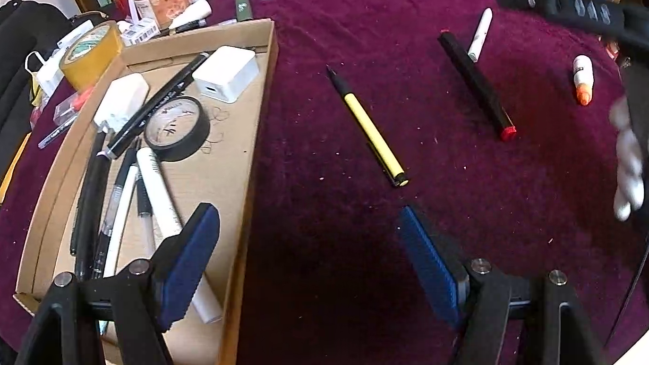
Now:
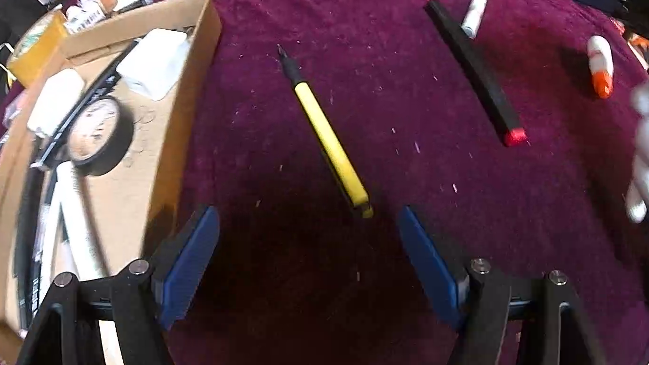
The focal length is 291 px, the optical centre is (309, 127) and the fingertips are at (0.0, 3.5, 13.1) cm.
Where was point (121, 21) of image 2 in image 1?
[187, 37]
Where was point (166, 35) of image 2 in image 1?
[237, 51]
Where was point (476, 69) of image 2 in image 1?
[479, 84]
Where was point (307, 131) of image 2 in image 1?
[355, 129]
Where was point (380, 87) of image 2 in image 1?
[407, 98]
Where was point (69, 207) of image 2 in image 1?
[150, 185]
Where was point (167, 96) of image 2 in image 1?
[238, 100]
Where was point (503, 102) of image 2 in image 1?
[499, 107]
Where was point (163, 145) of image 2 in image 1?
[241, 137]
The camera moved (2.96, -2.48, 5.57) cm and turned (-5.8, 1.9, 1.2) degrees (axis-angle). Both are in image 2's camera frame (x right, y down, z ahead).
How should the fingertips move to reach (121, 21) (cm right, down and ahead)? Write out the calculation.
Same point in image 1: (187, 37)
Lens distortion: too large to triangulate
Depth by eye ≈ 20.9 cm
Right of the camera ≈ -17.0 cm
Down from the camera ≈ -9.6 cm
From the fingertips = (right, down, depth) - fingertips = (-17.0, -9.6, 20.9) - (0.0, 3.5, 13.1) = (-17.0, -13.1, 7.8) cm
Between the fingers? no
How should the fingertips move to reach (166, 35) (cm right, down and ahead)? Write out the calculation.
Same point in image 1: (237, 51)
Lens distortion: too large to triangulate
Depth by eye ≈ 19.4 cm
Right of the camera ≈ -10.9 cm
Down from the camera ≈ -7.0 cm
From the fingertips = (right, down, depth) - fingertips = (-10.9, -7.0, 19.4) - (0.0, 3.5, 13.1) = (-10.9, -10.5, 6.3) cm
Between the fingers? no
